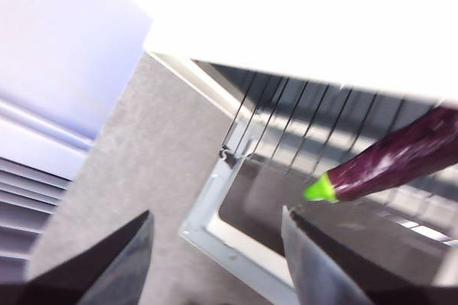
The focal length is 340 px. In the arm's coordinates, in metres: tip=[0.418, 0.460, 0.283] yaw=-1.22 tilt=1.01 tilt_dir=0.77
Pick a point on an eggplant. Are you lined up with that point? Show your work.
Eggplant: at (397, 157)
Where the gripper would land if lowered straight down: (365, 296)
Error right in the image ≈ 0.062 m
Error up in the image ≈ 0.072 m
Image right, in the arm's axes = (cos(yaw), sin(yaw)) = (cos(-1.22), sin(-1.22)) = (0.344, -0.939)
Image up, in the arm's axes = (-sin(yaw), cos(yaw)) = (0.939, 0.344)
Move = error right × image right + error up × image up = 0.062 × (0.344, -0.939) + 0.072 × (0.939, 0.344) = (0.089, -0.033) m
Goal = tip + move = (0.418, 0.460) + (0.089, -0.033) = (0.507, 0.427) m
Length of the move = √(0.089² + (-0.033)²) = 0.095 m
Lined up (within 0.02 m)? 0.095 ≥ 0.02, so no
